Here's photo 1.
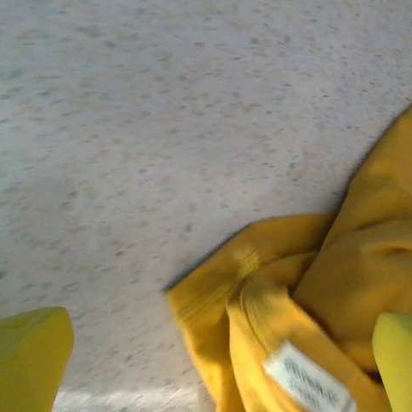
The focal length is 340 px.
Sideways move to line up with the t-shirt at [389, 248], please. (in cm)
9.7cm right
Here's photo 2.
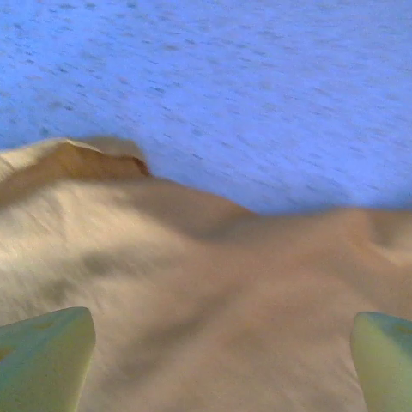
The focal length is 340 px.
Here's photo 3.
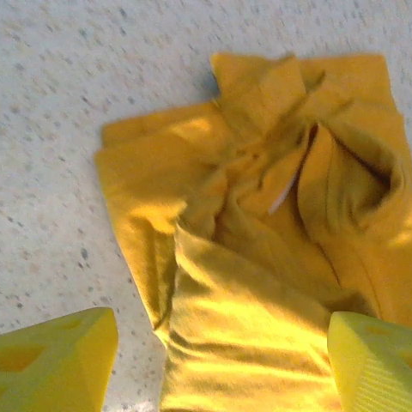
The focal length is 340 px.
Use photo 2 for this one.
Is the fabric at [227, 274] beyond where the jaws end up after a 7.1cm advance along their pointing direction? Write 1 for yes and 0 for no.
1
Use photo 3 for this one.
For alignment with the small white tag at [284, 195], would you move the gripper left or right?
Right
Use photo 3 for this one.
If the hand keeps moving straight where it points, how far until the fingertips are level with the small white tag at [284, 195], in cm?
~9.9cm
